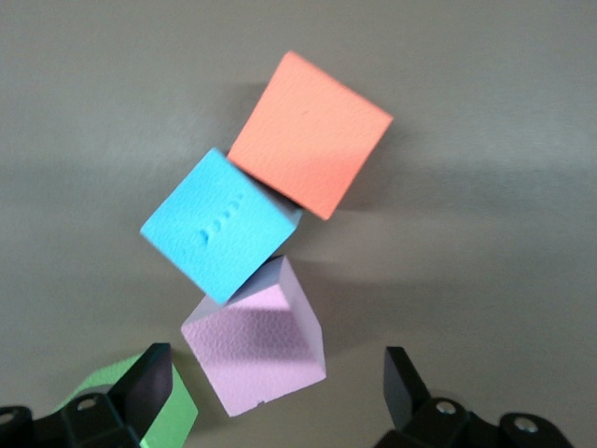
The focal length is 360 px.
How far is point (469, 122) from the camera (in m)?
0.232
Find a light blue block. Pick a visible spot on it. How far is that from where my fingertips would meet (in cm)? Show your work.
Where the fingertips would meet: pixel (278, 364), depth ≈ 16.4 cm
Light blue block: pixel (220, 224), depth ≈ 18.7 cm
Ahead = object depth − fingertip depth = 18.7 − 16.4 = 2.3 cm
Right of the fingertips ≈ -3.1 cm
Down from the fingertips ≈ -6.4 cm
Straight-line distance = √(ahead² + right² + down²) = √(2.3² + (-3.1)² + (-6.4)²) = 7.5 cm
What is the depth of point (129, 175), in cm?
24.6
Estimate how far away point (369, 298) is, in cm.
25.3
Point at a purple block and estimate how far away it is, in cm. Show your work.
Location: (256, 345)
Edge pixels: (234, 294), (283, 394)
Apparent span = √((283 − 234)² + (394 − 294)²) = 111 px
Actual span ≈ 6.1 cm
Distance from the camera = focal length × actual span / apparent span = 360 × 6.1 / 111 = 19.8 cm
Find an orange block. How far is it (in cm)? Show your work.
Location: (310, 134)
Edge pixels: (274, 188), (340, 84)
Apparent span = √((340 − 274)² + (188 − 84)²) = 123 px
Actual span ≈ 5.9 cm
Distance from the camera = focal length × actual span / apparent span = 360 × 5.9 / 123 = 17.3 cm
